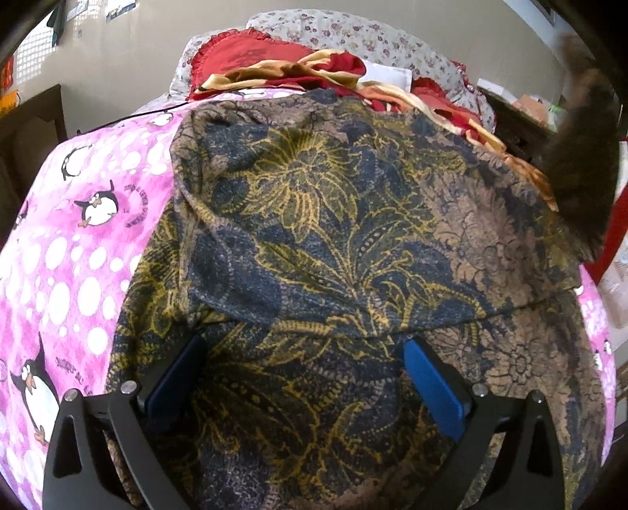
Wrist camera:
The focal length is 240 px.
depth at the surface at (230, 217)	12 cm.
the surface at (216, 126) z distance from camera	15 cm.
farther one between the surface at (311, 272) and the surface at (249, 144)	The surface at (249, 144).
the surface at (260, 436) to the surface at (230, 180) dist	14 cm.
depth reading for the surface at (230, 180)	14 cm.
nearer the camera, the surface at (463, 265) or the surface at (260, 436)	The surface at (260, 436).
